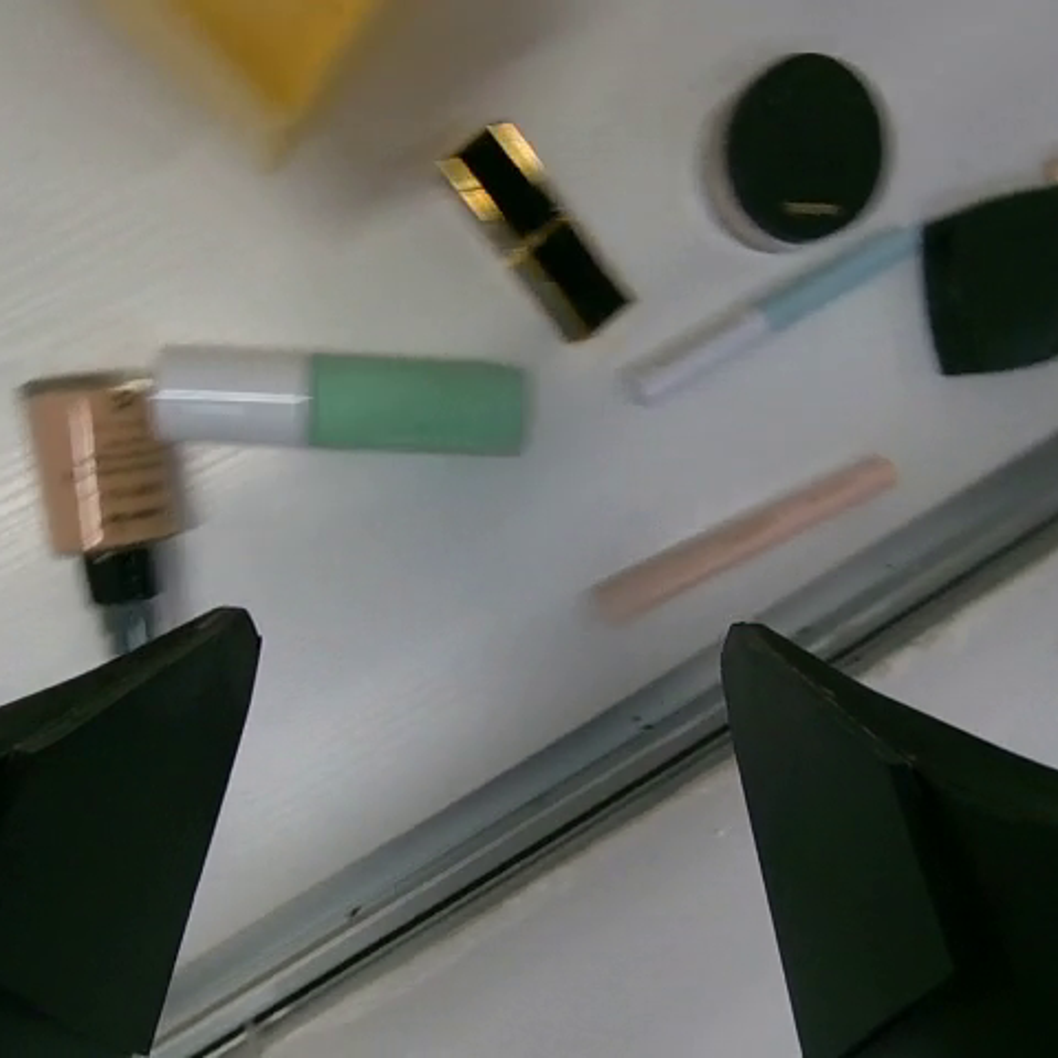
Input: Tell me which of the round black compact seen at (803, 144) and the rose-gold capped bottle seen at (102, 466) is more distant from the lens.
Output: the round black compact
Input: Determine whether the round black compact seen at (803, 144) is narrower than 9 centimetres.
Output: yes
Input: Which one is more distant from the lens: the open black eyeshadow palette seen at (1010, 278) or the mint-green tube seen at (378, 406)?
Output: the open black eyeshadow palette
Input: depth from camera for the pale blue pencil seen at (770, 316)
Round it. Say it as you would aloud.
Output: thirty-two centimetres
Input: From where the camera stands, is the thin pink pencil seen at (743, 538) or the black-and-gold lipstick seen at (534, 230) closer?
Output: the black-and-gold lipstick
